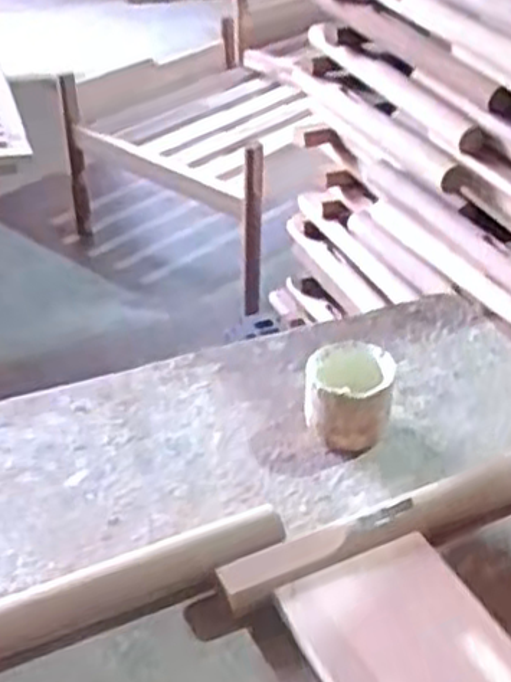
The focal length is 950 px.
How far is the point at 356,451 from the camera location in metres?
0.948

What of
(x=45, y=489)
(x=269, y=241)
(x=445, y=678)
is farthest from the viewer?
(x=269, y=241)

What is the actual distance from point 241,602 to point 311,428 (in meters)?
0.232

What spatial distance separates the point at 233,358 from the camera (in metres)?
1.085

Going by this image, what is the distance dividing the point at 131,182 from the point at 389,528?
202.8cm

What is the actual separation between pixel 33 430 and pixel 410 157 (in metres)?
0.776

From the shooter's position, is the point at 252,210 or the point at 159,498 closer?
the point at 159,498

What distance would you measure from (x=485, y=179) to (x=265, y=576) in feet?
2.538

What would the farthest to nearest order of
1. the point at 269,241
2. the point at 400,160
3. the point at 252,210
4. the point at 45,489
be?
1. the point at 269,241
2. the point at 252,210
3. the point at 400,160
4. the point at 45,489

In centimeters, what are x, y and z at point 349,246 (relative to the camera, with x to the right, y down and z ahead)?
(17.1, -17.0, 174.5)

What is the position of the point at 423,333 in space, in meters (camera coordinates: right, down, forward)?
(0.199, -0.009, 1.122)

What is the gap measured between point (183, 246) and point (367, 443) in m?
1.753

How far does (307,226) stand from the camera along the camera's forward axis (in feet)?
5.960

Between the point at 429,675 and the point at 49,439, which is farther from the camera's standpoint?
the point at 49,439

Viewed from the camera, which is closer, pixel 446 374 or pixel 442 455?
pixel 442 455

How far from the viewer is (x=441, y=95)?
150.4cm

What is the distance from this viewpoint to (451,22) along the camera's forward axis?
144.6 centimetres

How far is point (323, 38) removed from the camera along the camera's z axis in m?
1.643

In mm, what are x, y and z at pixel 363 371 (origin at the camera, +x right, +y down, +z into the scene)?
(108, 31, 950)

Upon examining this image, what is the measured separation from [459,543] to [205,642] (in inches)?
9.93

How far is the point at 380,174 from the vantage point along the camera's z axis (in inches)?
60.65

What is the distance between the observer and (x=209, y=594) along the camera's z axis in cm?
79.2

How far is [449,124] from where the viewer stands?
1464 millimetres
